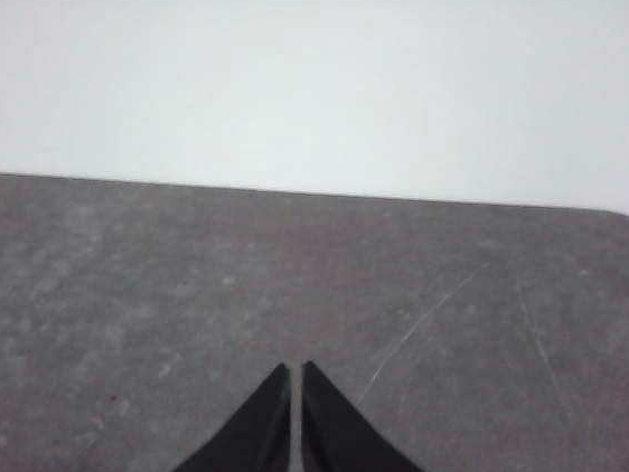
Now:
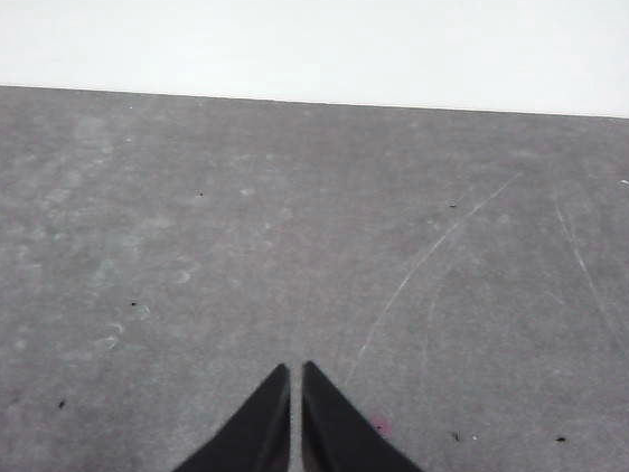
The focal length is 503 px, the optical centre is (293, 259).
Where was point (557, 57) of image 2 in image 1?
[517, 155]
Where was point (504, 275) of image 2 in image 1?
[470, 367]
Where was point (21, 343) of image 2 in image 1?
[3, 440]
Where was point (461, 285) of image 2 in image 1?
[430, 377]
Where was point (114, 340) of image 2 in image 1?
[94, 436]
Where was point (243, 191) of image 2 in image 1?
[225, 281]
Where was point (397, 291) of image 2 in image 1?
[370, 383]
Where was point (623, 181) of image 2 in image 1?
[583, 272]
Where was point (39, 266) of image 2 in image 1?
[24, 359]
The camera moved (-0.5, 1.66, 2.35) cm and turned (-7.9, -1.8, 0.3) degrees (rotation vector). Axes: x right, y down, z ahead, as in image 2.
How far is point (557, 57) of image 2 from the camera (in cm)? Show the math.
Match in image 1: (517, 155)
Lens distortion: small
With the camera's turn undone = (517, 155) rotated by (7.9, 1.8, -0.3) degrees = (545, 77)
Disparity in y = 77 − 57 = 20 px
Pixels from centre = 77 − 259 = -182 px
Depth = (focal length × move down − pixels from centre × move ahead) ÷ disparity = (503 × 1.66 − (-182) × 2.35) ÷ 20 = (834.98 − (-427.7)) ÷ 20 = 1262.68 ÷ 20 = 63.1 cm
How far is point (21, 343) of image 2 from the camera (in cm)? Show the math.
Match in image 1: (3, 440)
Lens distortion: small
With the camera's turn undone = (3, 440) rotated by (7.9, 1.8, -0.3) degrees = (35, 364)
Disparity in y = 364 − 343 = 21 px
Pixels from centre = 364 − 259 = 105 px
Depth = (focal length × move down − pixels from centre × move ahead) ÷ disparity = (503 × 1.66 − 105 × 2.35) ÷ 21 = (834.98 − 246.75) ÷ 21 = 588.23 ÷ 21 = 28.0 cm
